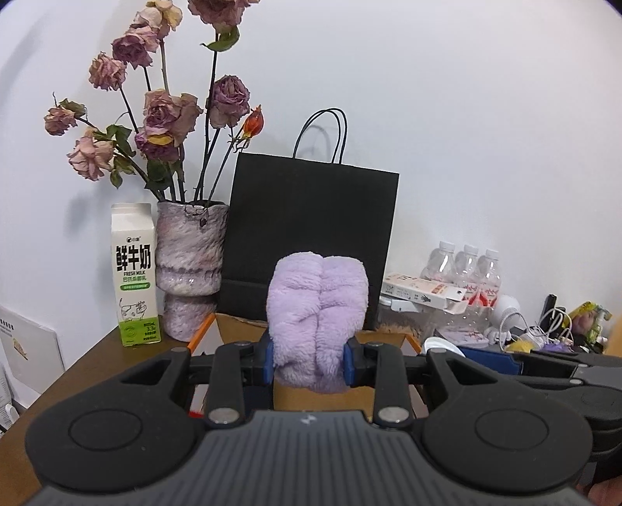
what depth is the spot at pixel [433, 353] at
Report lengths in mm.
Looks like 94 mm.
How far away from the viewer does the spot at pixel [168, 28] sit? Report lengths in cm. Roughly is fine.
It's roughly 28 cm from the lens.
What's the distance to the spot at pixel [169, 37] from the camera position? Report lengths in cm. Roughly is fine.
Its depth is about 44 cm.
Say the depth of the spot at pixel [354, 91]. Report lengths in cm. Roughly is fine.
The camera is 49 cm from the spot at pixel [354, 91].
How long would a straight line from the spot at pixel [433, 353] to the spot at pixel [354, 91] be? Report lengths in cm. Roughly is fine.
I'd say 53 cm.
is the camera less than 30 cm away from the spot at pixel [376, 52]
no
